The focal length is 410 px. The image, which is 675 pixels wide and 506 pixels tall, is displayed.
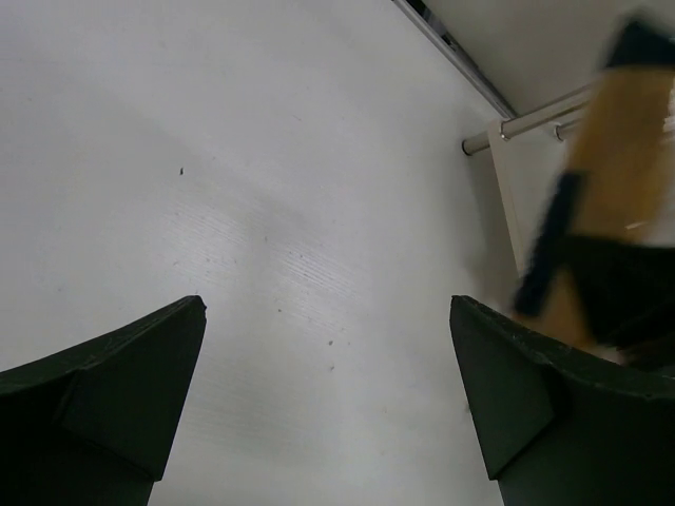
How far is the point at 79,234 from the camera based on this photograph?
32.2 centimetres

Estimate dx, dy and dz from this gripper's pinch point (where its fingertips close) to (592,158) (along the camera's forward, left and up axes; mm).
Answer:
(91, -154, 75)

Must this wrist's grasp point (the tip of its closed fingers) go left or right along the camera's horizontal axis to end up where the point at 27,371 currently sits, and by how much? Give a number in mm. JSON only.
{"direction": "left", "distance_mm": 58}

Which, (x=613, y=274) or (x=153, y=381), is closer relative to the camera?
(x=153, y=381)

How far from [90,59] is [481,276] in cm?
53.4

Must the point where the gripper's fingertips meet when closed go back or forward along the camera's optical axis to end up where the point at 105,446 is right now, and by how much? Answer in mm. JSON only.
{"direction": "back", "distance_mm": 58}

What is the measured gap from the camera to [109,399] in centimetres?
9.3

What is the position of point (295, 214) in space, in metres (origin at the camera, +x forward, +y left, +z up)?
(0.439, 0.047, 0.047)

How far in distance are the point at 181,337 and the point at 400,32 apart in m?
0.587

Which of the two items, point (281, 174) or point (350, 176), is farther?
point (350, 176)

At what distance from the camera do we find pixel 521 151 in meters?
0.597

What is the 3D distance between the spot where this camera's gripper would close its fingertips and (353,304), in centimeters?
32.0

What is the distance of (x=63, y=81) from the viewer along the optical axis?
330 mm

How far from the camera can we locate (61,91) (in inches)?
12.92

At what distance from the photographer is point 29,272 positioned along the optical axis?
0.300 meters

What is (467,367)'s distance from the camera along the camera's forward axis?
0.129m

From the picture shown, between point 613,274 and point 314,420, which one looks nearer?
point 613,274

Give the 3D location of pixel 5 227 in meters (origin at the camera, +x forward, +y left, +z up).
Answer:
(0.296, 0.243, 0.023)

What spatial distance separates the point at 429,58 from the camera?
61.4 centimetres

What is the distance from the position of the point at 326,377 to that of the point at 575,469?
0.379 metres

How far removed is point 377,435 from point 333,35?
1.576 feet

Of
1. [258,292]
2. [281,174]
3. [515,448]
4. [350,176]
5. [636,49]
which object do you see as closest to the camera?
[515,448]

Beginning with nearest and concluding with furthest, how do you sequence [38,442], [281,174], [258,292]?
[38,442] → [258,292] → [281,174]

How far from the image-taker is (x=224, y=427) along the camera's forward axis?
36.6cm

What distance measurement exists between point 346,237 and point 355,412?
0.194 m

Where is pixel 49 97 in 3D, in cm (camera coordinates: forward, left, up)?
(32.2, 23.0, 12.8)

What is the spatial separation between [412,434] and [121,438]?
0.451 metres
